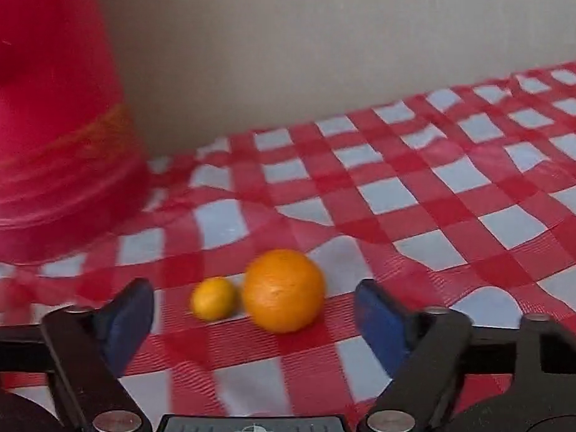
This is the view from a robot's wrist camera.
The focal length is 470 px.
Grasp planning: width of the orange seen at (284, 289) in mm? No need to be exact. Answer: 37 mm
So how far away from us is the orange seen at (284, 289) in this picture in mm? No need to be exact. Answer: 195 mm
